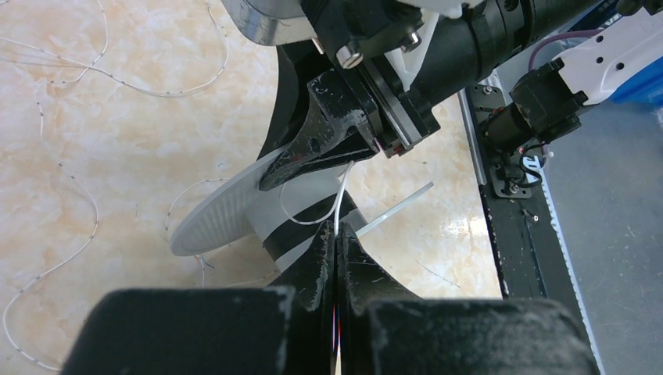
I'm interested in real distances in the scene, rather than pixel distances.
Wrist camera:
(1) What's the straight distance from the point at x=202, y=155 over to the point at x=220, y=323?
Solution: about 373mm
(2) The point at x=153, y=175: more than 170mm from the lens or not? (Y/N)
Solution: Y
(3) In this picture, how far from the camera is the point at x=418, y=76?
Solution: about 146mm
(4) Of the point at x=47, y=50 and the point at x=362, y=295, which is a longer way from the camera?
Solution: the point at x=47, y=50
